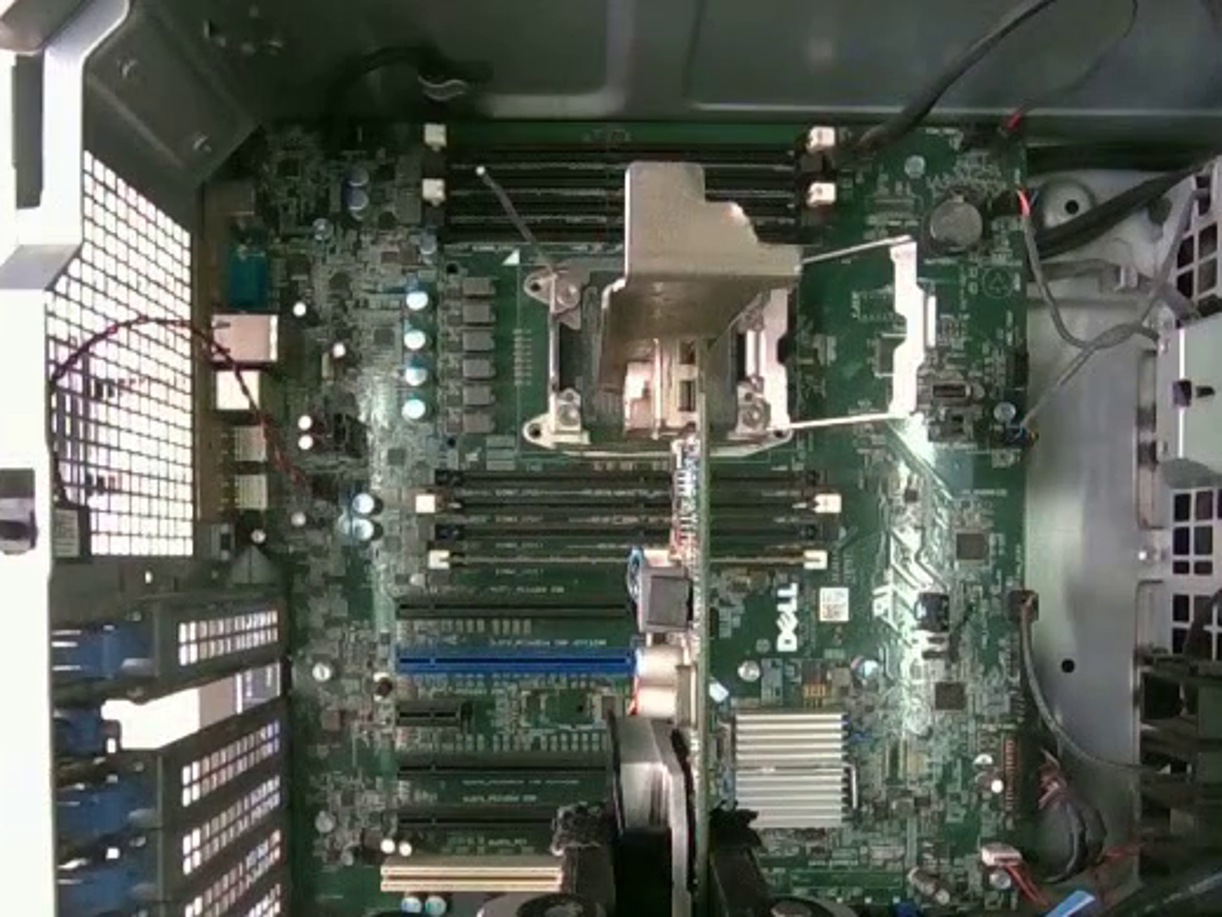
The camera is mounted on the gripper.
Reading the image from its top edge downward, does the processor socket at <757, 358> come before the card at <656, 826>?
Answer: Yes.
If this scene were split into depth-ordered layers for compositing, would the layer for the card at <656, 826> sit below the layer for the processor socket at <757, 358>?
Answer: No.
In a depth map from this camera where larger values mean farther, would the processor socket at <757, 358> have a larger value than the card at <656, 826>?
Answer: Yes.
